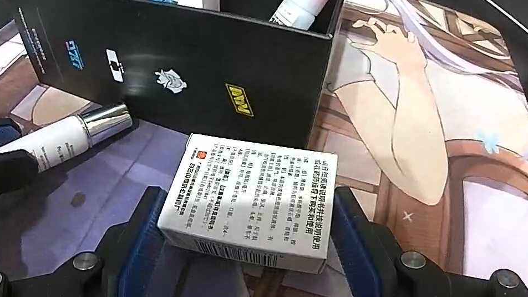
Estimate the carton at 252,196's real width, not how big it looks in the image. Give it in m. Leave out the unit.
0.054
